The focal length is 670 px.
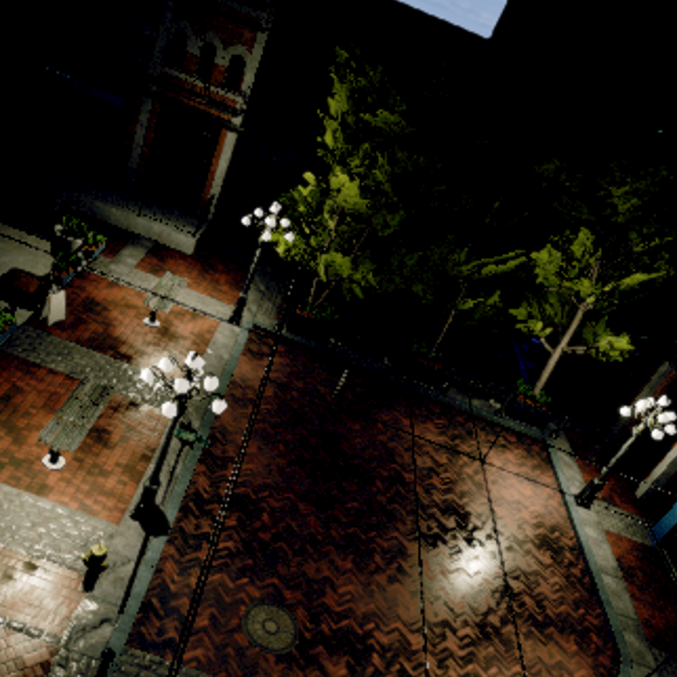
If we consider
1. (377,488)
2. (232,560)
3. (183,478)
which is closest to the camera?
(232,560)

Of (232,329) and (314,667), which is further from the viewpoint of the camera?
(232,329)

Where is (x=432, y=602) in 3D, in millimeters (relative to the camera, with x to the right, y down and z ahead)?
(1852, 5324, 13362)

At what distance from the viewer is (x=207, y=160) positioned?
941 inches

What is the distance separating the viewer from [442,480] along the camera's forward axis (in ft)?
56.6

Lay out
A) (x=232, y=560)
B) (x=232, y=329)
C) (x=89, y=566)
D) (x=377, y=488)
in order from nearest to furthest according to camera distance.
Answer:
(x=89, y=566) → (x=232, y=560) → (x=377, y=488) → (x=232, y=329)

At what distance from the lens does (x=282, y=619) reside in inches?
452

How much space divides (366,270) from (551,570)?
354 inches

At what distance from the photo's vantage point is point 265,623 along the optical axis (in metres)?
11.3

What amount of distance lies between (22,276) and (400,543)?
36.7ft

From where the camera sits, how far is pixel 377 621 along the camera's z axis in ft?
40.5

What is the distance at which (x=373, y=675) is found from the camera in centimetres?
1126

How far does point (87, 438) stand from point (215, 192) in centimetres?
1289

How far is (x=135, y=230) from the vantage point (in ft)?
73.3

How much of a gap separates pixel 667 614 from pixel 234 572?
1055 centimetres

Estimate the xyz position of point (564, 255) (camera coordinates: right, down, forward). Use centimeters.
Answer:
(605, -219, 1914)

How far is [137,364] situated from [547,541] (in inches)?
432

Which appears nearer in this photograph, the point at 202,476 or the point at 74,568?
the point at 74,568

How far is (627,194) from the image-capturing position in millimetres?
17665

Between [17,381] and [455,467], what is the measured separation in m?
11.1

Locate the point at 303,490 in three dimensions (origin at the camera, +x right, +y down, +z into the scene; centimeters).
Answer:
(-80, 341, 1471)

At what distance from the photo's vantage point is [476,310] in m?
19.5

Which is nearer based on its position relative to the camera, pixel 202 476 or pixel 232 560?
pixel 232 560
